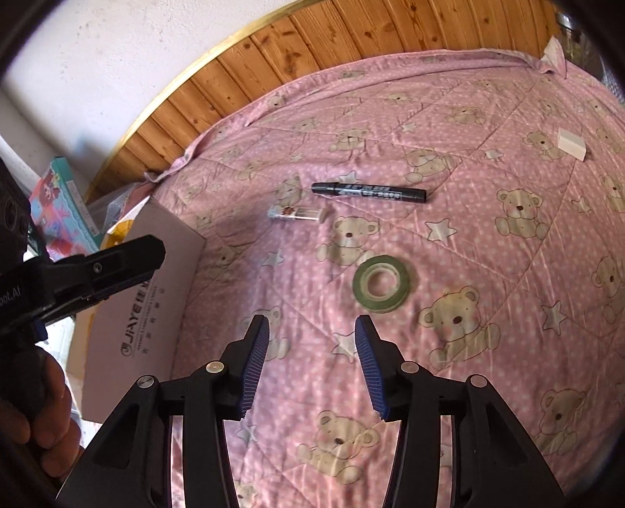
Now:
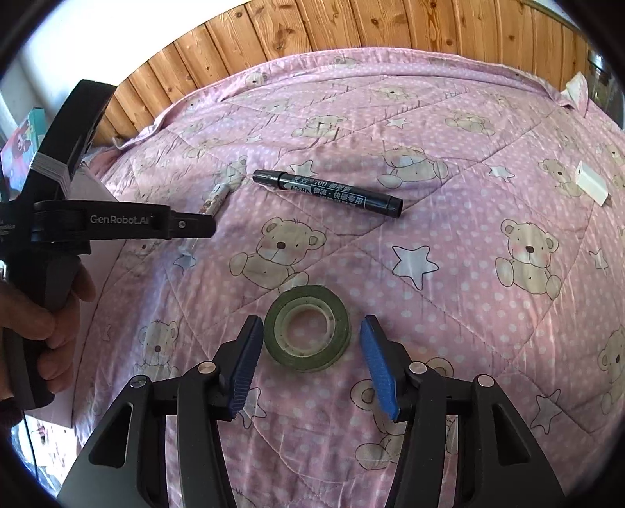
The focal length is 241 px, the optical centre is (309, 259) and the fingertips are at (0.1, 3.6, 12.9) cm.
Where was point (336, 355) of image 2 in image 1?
[404, 295]
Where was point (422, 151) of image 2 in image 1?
[432, 149]
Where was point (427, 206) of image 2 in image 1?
[443, 191]
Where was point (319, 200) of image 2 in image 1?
[367, 199]
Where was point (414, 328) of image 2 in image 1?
[449, 271]
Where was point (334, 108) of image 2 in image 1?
[356, 122]
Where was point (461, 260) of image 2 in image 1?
[471, 223]
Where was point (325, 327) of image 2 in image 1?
[393, 280]
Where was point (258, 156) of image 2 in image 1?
[309, 172]
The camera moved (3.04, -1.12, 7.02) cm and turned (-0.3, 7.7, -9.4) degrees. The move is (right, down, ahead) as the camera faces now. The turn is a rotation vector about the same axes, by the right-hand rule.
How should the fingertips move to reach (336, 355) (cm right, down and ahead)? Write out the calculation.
Same point in image 1: (404, 295)
Lens distortion: small
With the camera's turn undone = (404, 295) rotated by (0.3, -7.7, 9.4) degrees = (362, 304)
Disparity in y = 304 − 355 = -51 px
Pixels from centre = 304 − 259 = 45 px
Depth = (focal length × move down − pixels from centre × move ahead) ÷ disparity = (241 × (-1.12) − 45 × 7.02) ÷ (-51) = (-269.92 − 315.9) ÷ (-51) = -585.82 ÷ (-51) = 11.5 cm
Right of the camera ≈ 1.4 cm
Down from the camera ≈ 4.9 cm
Offset = (right, down, depth) − fingertips = (1.4, 4.9, 11.5) − (0.1, 3.6, 12.9) = (1.3, 1.3, -1.4) cm
Between the fingers? yes
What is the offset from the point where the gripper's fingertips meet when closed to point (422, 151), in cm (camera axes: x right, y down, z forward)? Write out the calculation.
Same point in image 1: (432, 149)
Lens distortion: too large to triangulate
Depth ≈ 17.9 cm
Right of the camera ≈ 9.9 cm
Down from the camera ≈ -9.4 cm
Offset = (right, down, depth) − fingertips = (9.9, -9.4, 17.9) − (0.1, 3.6, 12.9) = (9.8, -13.0, 5.0) cm
Between the fingers? no
